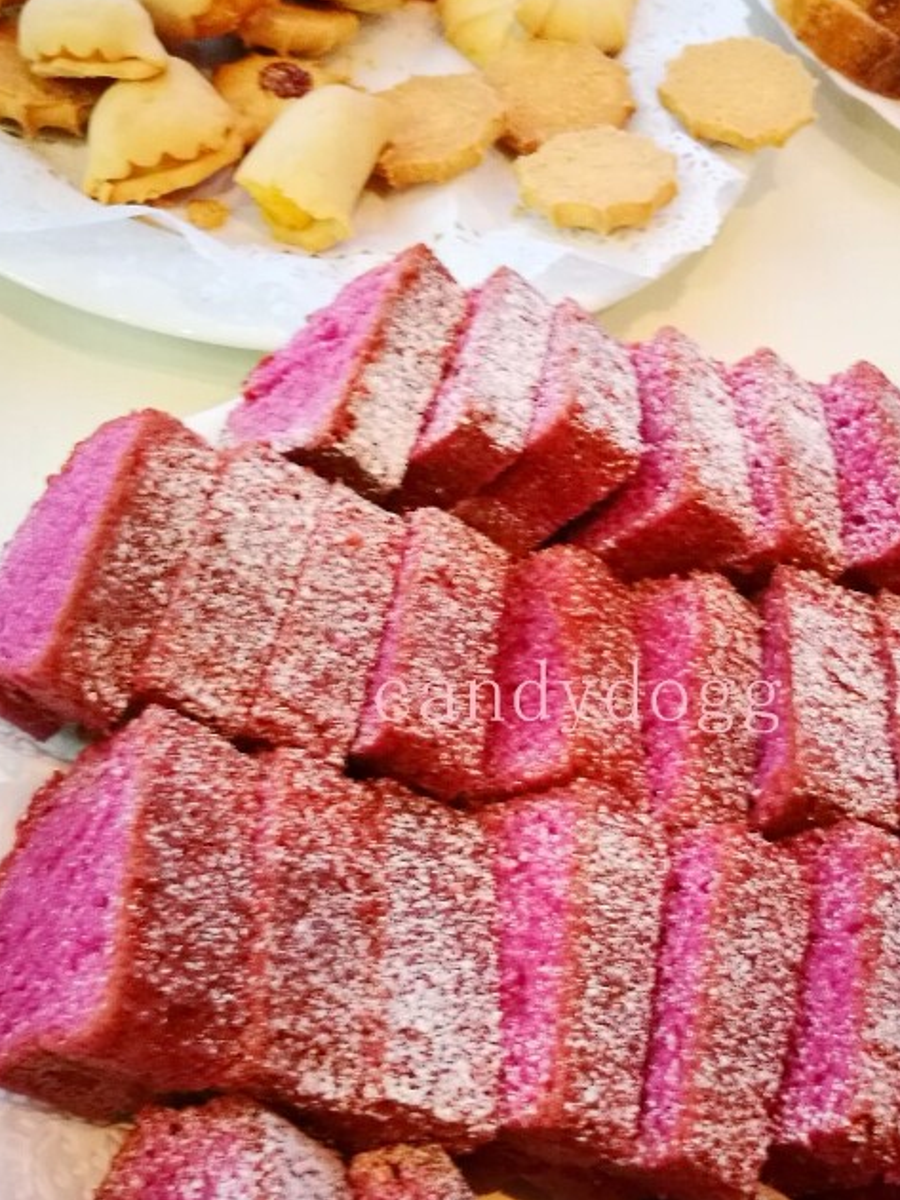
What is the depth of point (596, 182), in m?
0.56
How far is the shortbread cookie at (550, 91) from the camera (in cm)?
57.2
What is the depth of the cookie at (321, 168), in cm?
51.3
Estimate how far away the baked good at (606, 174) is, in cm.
56.1
